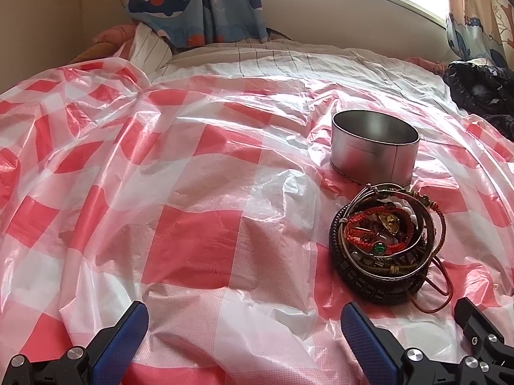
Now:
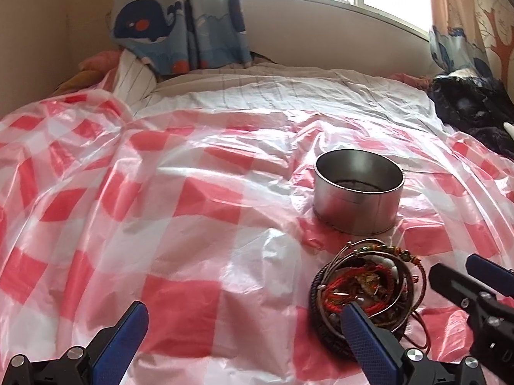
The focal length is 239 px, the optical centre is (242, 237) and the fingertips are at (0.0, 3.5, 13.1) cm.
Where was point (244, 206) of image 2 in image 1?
[264, 148]
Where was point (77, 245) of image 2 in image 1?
[93, 183]
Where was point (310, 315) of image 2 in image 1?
[331, 253]
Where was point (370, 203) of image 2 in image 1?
[386, 156]
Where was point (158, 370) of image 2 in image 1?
[170, 300]
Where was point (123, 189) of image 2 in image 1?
[142, 137]
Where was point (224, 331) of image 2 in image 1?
[243, 259]
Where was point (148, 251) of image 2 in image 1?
[166, 186]
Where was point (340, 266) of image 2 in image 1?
[360, 205]
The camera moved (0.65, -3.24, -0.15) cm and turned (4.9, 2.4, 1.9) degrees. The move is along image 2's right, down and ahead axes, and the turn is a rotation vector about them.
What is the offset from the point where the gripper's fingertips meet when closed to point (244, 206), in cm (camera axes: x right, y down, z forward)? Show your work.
In image 1: (264, 148)
Lens distortion: too large to triangulate
Depth ≈ 20.5 cm
Right of the camera = (x − centre x) × depth ÷ focal length = (244 − 242) × 20.5 ÷ 239 = 0.2 cm
Down from the camera = (y − centre y) × depth ÷ focal length = (206 − 237) × 20.5 ÷ 239 = -2.7 cm
Offset = (right, down, depth) − fingertips = (0.2, -2.7, 20.5) − (0.0, 3.5, 13.1) = (0.2, -6.2, 7.4) cm
Would closing now pinch that exact spot? no
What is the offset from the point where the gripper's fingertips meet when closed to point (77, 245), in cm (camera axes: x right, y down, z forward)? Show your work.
In image 1: (93, 183)
Lens distortion: too large to triangulate
Depth ≈ 15.6 cm
Right of the camera ≈ -13.1 cm
Down from the camera ≈ 0.6 cm
Offset = (right, down, depth) − fingertips = (-13.1, 0.6, 15.6) − (0.0, 3.5, 13.1) = (-13.1, -2.9, 2.5) cm
Would closing now pinch that exact spot? no
